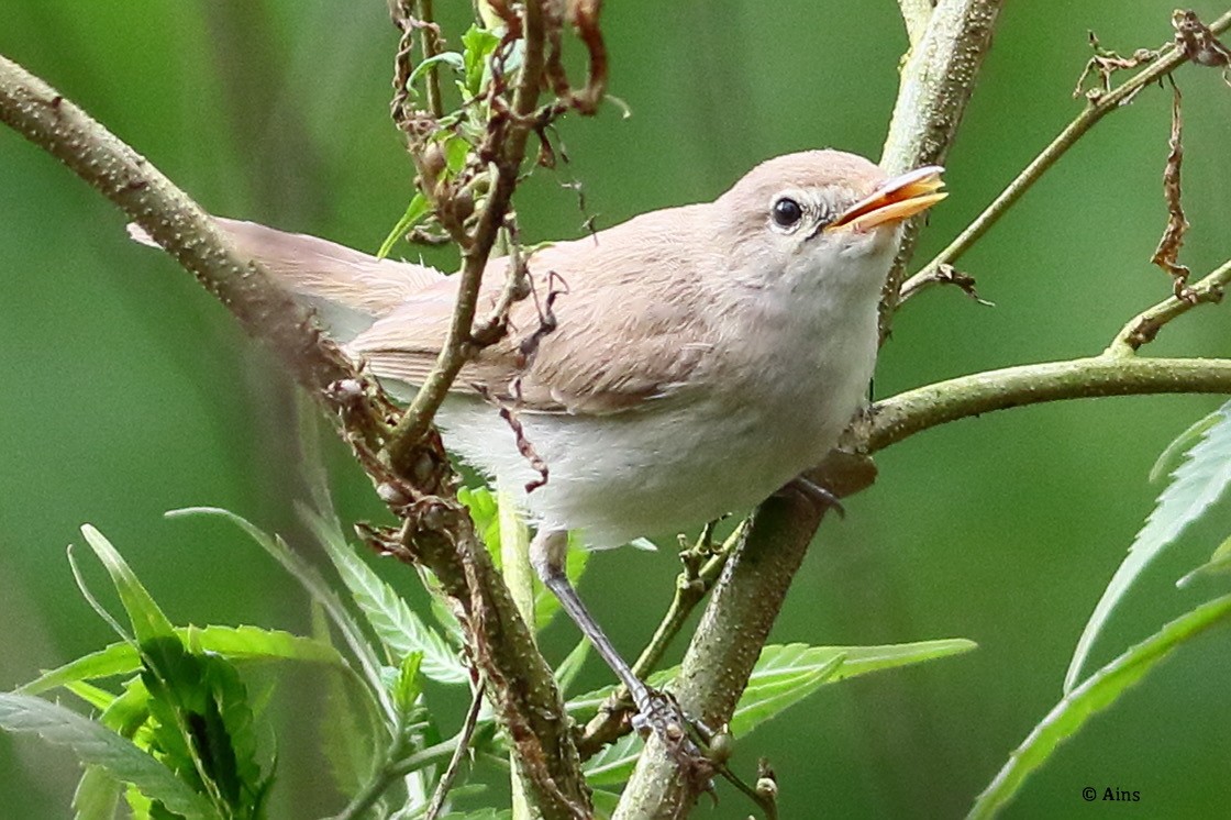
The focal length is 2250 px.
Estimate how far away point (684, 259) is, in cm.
32.0
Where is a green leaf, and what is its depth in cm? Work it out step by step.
Pixel: (803, 664)
Edge pixels: (567, 705), (971, 642)
Size in the image = sqrt((971 - 567)**2 + (705 - 642)**2) = 409 px
True size ~ 4.7 cm
Depth = focal length * true size / size in the image = 2250 * 4.7 / 409 = 25.9 cm
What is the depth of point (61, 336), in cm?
46.1
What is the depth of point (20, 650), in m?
0.311
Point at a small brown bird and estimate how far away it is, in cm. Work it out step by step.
Pixel: (643, 347)
Edge pixels: (139, 236), (877, 305)
Size in the image = sqrt((877 - 139)**2 + (305 - 236)**2) = 741 px
True size ~ 10.1 cm
Depth = focal length * true size / size in the image = 2250 * 10.1 / 741 = 30.7 cm
